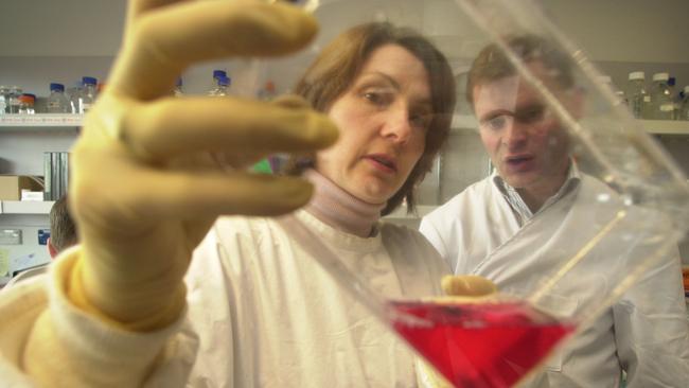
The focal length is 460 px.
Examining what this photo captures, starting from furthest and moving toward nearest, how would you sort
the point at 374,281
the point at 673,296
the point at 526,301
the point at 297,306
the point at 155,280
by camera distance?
the point at 673,296, the point at 297,306, the point at 374,281, the point at 526,301, the point at 155,280

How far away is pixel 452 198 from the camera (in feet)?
1.97

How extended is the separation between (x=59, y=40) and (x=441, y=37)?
82.2 inches

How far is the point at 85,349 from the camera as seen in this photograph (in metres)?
0.34

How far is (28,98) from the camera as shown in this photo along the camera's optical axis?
5.99 feet

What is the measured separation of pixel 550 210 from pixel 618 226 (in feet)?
0.33

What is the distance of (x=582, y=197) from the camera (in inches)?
17.7

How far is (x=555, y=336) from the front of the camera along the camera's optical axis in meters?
0.32

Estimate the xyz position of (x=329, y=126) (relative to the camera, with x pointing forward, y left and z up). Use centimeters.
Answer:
(27, 1, 4)

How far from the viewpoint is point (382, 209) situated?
556 mm

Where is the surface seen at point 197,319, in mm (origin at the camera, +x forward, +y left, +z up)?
(565, 180, -154)

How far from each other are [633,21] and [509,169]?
1.80 meters

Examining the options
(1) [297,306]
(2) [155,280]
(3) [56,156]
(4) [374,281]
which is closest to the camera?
(2) [155,280]

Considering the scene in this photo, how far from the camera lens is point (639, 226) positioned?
0.37 m

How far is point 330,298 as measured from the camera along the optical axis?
630 millimetres

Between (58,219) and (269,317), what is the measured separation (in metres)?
0.93

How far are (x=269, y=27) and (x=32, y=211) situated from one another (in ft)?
6.21

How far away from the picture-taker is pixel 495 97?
0.48 m

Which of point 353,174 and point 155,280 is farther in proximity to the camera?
point 353,174

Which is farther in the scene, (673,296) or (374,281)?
(673,296)

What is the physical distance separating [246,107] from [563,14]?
189 centimetres

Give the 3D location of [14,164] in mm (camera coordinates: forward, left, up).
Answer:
(1976, 1413, 125)

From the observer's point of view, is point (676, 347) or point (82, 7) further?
point (82, 7)
